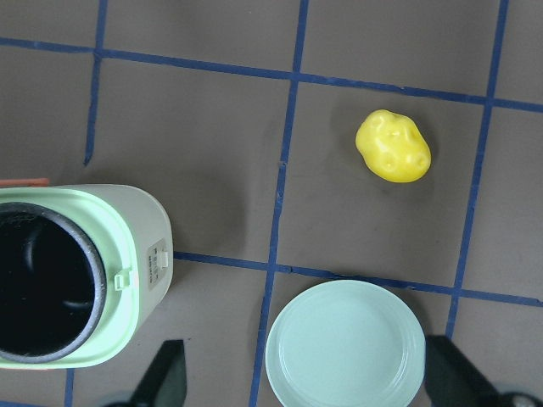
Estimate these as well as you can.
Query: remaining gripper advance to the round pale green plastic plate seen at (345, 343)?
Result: 33.2 cm.
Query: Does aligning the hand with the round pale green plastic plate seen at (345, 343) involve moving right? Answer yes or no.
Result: Yes.
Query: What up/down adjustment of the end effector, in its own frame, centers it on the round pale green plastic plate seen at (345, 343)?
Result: 15.4 cm down.
